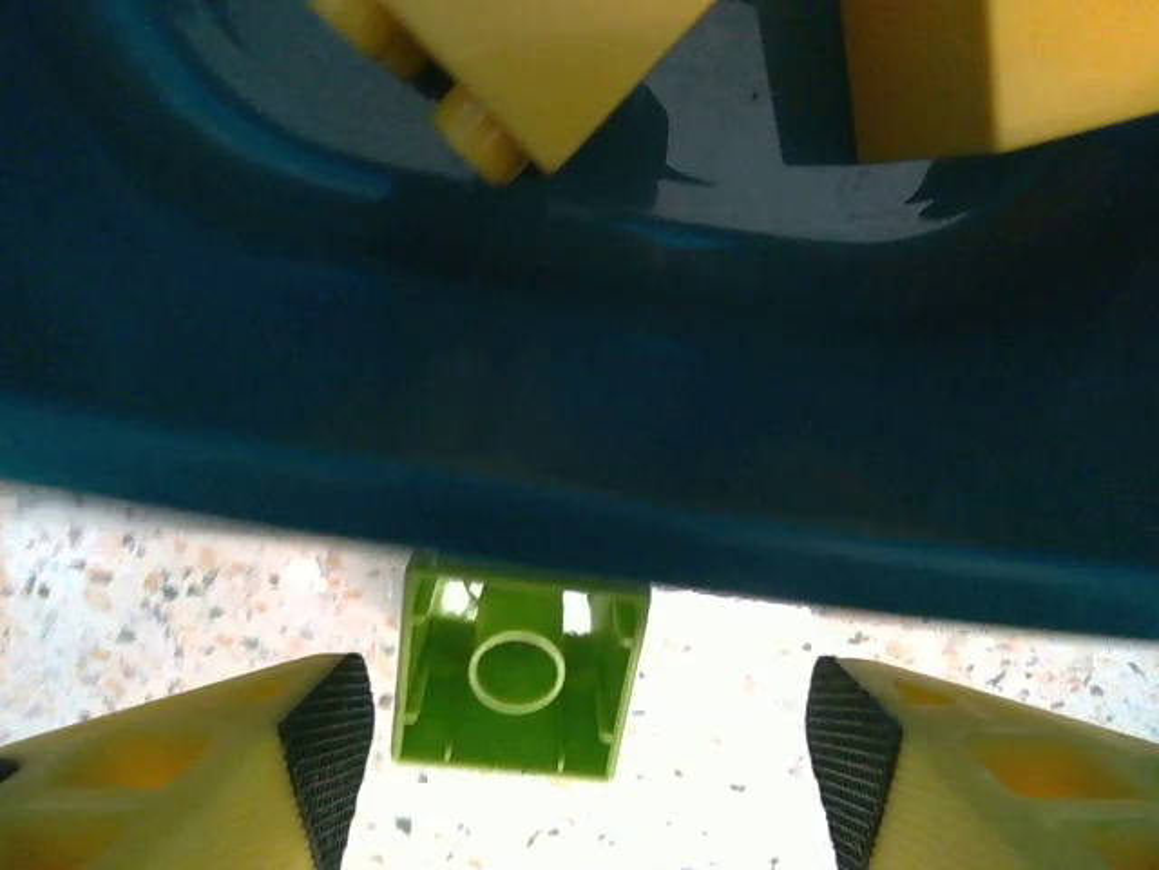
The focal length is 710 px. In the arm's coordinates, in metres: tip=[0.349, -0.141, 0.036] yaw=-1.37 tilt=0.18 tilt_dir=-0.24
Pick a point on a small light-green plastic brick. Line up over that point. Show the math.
Small light-green plastic brick: pixel (522, 673)
Going straight down, the gripper lands at: (586, 666)
Error right in the image ≈ -0.009 m
Error up in the image ≈ -0.001 m
Image right, in the arm's axes = (cos(yaw), sin(yaw)) = (cos(-1.37), sin(-1.37)) = (0.199, -0.980)
Image up, in the arm's axes = (-sin(yaw), cos(yaw)) = (0.980, 0.199)
Move = error right × image right + error up × image up = -0.009 × (0.199, -0.980) + (-0.001) × (0.980, 0.199) = (-0.003, 0.009) m
Goal = tip + move = (0.349, -0.141) + (-0.003, 0.009) = (0.346, -0.132) m
Distance to move = √((-0.003)² + 0.009²) = 0.009 m
Lined up before the move (within 0.02 m)? 0.009 < 0.02, so yes
